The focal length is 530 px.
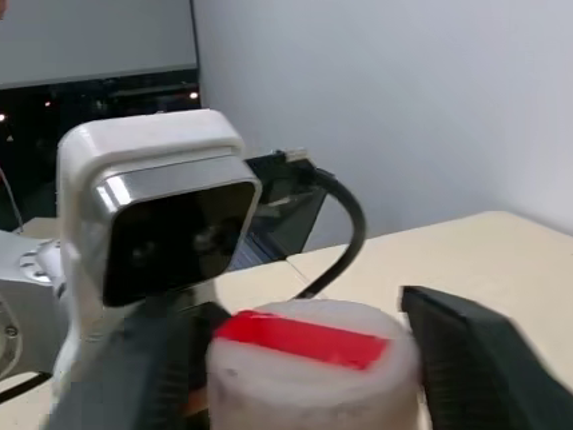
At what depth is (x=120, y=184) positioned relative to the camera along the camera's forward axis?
0.105 meters

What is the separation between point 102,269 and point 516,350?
3.13 inches

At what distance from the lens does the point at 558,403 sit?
68mm

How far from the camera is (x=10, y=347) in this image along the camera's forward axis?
190 millimetres

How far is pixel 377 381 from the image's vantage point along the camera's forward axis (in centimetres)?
8.2

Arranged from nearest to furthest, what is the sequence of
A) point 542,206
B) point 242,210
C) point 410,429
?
point 410,429 → point 242,210 → point 542,206

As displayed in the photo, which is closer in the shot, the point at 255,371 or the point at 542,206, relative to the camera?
the point at 255,371

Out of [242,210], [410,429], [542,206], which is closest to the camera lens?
[410,429]

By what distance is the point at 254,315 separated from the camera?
0.367 feet

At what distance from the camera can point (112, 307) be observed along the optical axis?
0.118 metres

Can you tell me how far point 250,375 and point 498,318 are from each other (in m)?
0.040

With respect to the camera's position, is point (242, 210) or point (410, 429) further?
point (242, 210)

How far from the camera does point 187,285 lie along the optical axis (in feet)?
0.418

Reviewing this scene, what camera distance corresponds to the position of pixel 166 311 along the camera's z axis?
8.7 cm

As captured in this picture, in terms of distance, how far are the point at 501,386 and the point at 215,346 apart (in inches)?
2.20

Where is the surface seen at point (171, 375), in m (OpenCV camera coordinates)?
(-0.016, 0.023, 0.072)

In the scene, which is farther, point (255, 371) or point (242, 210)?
point (242, 210)

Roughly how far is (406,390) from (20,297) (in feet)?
0.513

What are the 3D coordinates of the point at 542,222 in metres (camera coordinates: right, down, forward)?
(0.400, 0.013, 0.858)

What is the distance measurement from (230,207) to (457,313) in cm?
5.8

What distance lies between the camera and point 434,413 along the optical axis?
82mm

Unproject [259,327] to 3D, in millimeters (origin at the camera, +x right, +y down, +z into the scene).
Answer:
(-5, 23, 105)

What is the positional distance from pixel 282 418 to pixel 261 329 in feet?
0.086
